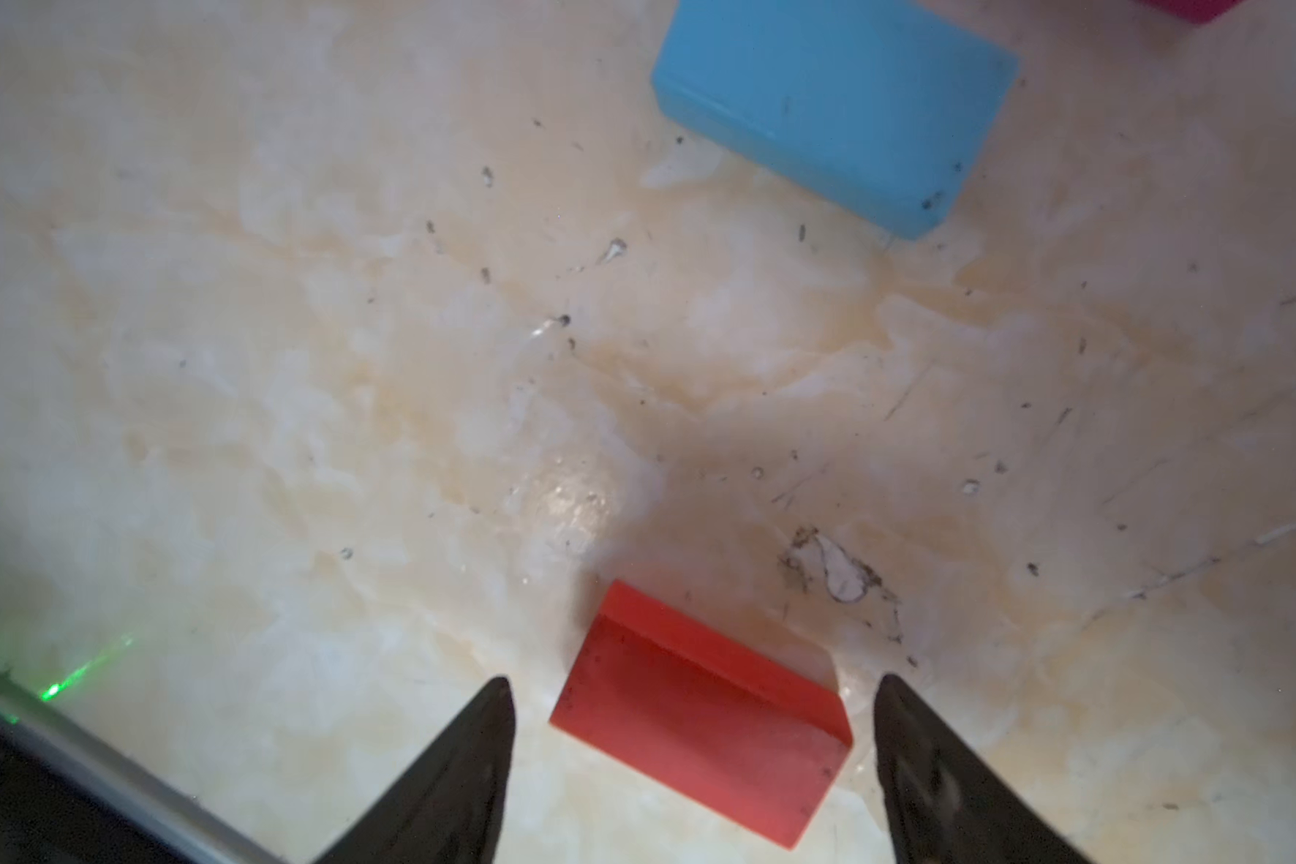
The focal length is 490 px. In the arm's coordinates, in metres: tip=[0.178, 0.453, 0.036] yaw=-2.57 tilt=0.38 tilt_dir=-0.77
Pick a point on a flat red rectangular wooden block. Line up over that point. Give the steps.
Flat red rectangular wooden block: pixel (695, 723)
Spot straight below the gripper: (691, 685)
Gap right in the image ≈ 0.000 m
Gap up in the image ≈ -0.009 m
Image right, in the arm's axes = (cos(yaw), sin(yaw)) = (cos(-2.57), sin(-2.57)) = (-0.841, -0.541)
Image up, in the arm's axes = (-sin(yaw), cos(yaw)) = (0.541, -0.841)
Move = gap right * image right + gap up * image up = 0.000 * (-0.841, -0.541) + (-0.009) * (0.541, -0.841) = (-0.005, 0.008) m
New position = tip + move = (0.178, 0.453) + (-0.005, 0.008) = (0.173, 0.461) m
Distance to move = sqrt((-0.005)^2 + 0.008^2) = 0.009 m
Lined up to begin with (within 0.02 m)? 0.009 < 0.02, so yes
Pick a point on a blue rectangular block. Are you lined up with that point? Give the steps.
Blue rectangular block: pixel (831, 107)
Spot straight below the gripper: (691, 685)
Gap right in the image ≈ 0.024 m
Gap up in the image ≈ 0.104 m
Image right, in the arm's axes = (cos(yaw), sin(yaw)) = (cos(-2.57), sin(-2.57)) = (-0.841, -0.541)
Image up, in the arm's axes = (-sin(yaw), cos(yaw)) = (0.541, -0.841)
Move = gap right * image right + gap up * image up = 0.024 * (-0.841, -0.541) + 0.104 * (0.541, -0.841) = (0.036, -0.100) m
New position = tip + move = (0.178, 0.453) + (0.036, -0.100) = (0.214, 0.353) m
Distance to move = sqrt(0.036^2 + (-0.100)^2) = 0.106 m
Lined up (within 0.02 m)? 0.106 >= 0.02, so no
